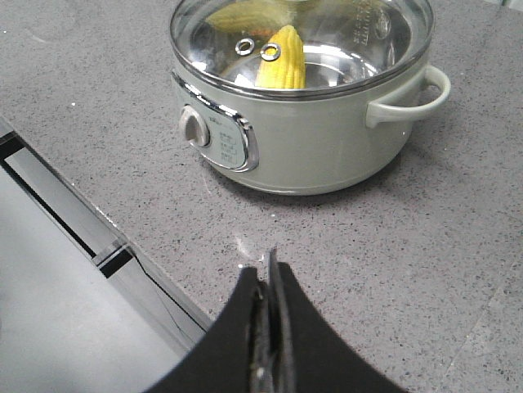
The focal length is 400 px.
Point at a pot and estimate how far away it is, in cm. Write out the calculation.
Location: (310, 123)
Edge pixels: (178, 97), (448, 97)
Span in pixels = 448 - 178 = 270 px
Physical span: about 22.7 cm
Distance from the camera = focal length * physical span / span in pixels = 400 * 22.7 / 270 = 33.6 cm
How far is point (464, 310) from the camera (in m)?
0.326
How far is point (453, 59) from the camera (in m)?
0.549
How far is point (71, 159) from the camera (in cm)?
47.5
